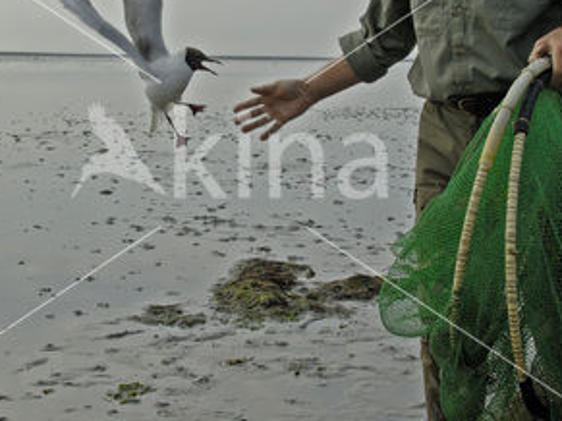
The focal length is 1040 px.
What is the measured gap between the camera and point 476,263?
3380 millimetres

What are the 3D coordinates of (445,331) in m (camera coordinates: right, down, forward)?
(0.54, 0.40, 3.50)

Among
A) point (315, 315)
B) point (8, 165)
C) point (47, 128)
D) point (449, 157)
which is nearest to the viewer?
point (449, 157)

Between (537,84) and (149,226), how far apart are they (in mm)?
7111

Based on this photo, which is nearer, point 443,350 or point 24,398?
point 443,350

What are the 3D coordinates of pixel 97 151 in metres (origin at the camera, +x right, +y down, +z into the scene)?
(-2.77, -0.89, 15.57)

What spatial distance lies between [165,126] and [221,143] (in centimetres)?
278

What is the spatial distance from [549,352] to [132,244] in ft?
20.5

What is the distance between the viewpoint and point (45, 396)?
5459 millimetres

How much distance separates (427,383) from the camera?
422 centimetres

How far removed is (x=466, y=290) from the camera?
3401 millimetres

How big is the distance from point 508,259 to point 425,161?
4.04ft

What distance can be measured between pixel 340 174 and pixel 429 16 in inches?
393

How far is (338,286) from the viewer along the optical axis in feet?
25.4

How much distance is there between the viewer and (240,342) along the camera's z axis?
6.41 meters

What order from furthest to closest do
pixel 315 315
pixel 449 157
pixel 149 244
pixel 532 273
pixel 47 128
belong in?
pixel 47 128
pixel 149 244
pixel 315 315
pixel 449 157
pixel 532 273

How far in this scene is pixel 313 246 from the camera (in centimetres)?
937

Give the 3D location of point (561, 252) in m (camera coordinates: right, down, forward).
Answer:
(0.88, 0.13, 3.35)

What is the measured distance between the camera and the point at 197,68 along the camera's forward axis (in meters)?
6.46

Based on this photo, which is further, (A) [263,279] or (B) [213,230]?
(B) [213,230]

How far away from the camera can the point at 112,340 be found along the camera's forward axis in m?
6.41

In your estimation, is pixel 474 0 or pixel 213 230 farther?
pixel 213 230

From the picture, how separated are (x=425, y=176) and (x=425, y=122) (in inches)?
8.7
